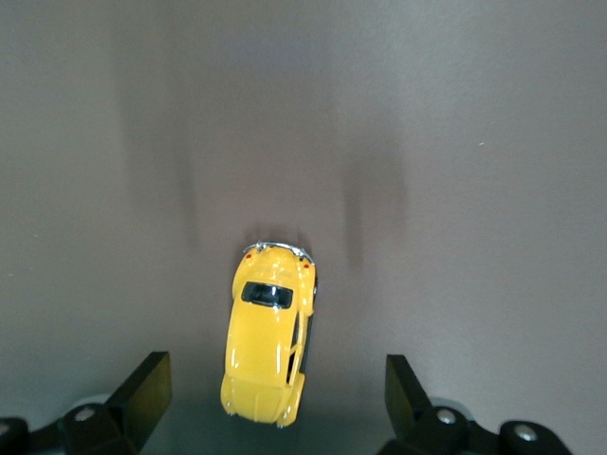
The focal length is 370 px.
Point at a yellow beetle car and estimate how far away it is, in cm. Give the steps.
Position in the image: (275, 279)
Endpoints: (257, 421), (280, 242)
Apparent span = sqrt((280 - 257)^2 + (421 - 242)^2) = 180 px
Physical span: about 9.5 cm
Distance = focal length * physical span / apparent span = 370 * 9.5 / 180 = 19.5 cm
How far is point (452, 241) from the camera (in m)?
0.20
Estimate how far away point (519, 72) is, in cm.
18.6
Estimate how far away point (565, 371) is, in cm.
20.5
